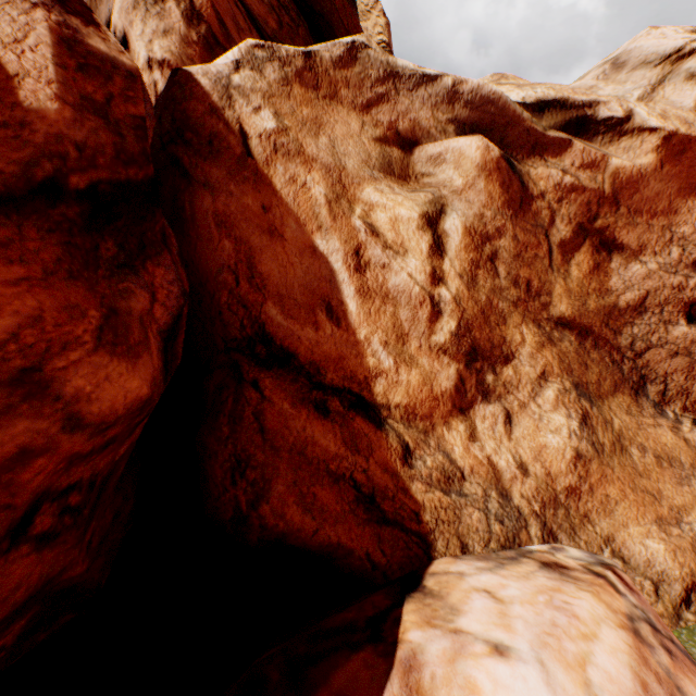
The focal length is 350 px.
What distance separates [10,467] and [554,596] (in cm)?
578

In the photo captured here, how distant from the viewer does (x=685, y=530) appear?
252 inches

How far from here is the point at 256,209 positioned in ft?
17.9

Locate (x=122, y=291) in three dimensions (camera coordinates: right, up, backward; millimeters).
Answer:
(-1897, 471, -2926)

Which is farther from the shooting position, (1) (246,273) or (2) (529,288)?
(2) (529,288)

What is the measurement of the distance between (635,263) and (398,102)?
5.54 meters

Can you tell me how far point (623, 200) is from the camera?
6602 millimetres

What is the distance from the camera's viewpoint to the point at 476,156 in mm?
6023

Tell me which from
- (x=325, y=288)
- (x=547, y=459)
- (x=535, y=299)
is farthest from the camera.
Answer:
(x=535, y=299)

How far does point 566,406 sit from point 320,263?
5.16 metres

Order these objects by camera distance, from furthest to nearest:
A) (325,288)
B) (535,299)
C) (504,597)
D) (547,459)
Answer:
(535,299)
(547,459)
(325,288)
(504,597)

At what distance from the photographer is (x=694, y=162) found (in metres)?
6.30

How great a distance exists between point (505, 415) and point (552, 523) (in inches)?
77.2

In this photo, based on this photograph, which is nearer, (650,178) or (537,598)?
(537,598)

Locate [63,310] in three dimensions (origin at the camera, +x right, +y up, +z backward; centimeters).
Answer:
(-183, 24, -224)

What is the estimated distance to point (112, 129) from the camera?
2.79 metres

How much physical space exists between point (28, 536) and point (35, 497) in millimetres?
433

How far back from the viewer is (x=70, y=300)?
2326 millimetres

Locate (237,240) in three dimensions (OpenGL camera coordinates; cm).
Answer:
(-168, 163, -529)

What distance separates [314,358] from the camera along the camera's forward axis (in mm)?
5461

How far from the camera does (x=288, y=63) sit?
5965mm

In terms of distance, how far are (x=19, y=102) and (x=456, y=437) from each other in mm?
6306

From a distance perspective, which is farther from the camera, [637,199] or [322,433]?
[637,199]
